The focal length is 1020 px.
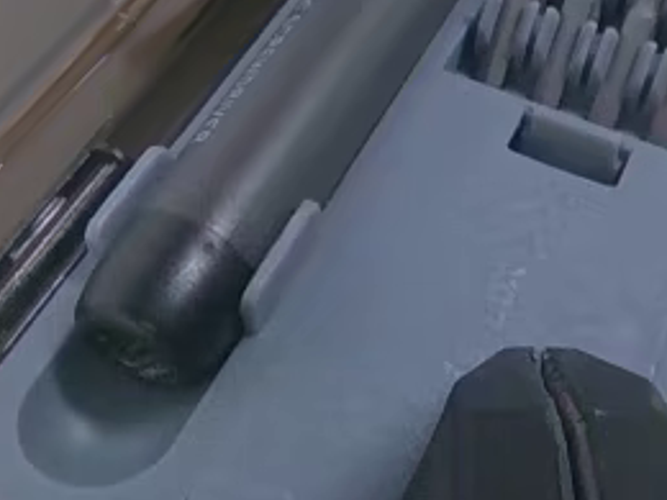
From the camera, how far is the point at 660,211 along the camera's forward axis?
0.391ft

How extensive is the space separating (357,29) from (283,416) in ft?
0.168

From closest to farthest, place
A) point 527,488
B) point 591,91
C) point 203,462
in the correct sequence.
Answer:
point 527,488 → point 203,462 → point 591,91

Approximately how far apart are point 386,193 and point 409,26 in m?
0.025

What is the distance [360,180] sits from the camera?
121 mm

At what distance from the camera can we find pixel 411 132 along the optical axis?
126 millimetres

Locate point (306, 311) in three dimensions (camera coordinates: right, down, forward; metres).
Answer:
(-0.003, 0.007, 0.111)

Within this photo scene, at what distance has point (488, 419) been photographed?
7.4 cm

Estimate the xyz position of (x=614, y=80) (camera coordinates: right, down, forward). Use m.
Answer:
(0.037, -0.023, 0.132)

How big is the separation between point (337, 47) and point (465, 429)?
6.4 centimetres

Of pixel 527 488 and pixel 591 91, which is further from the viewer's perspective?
pixel 591 91

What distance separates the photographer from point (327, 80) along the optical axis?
12.1 centimetres

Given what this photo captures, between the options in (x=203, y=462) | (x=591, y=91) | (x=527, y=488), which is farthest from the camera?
(x=591, y=91)

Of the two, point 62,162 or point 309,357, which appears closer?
point 309,357

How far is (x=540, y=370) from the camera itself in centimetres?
8.5

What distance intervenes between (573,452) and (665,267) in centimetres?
5.2

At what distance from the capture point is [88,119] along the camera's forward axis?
14.0 cm

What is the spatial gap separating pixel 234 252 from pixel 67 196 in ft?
0.094

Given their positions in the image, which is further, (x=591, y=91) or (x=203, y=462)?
(x=591, y=91)

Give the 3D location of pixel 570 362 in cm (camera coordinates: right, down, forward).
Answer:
(2.0, 0.9, 8.4)

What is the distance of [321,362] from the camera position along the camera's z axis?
0.106 metres

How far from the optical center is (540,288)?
0.113 m

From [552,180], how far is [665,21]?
3.5 centimetres
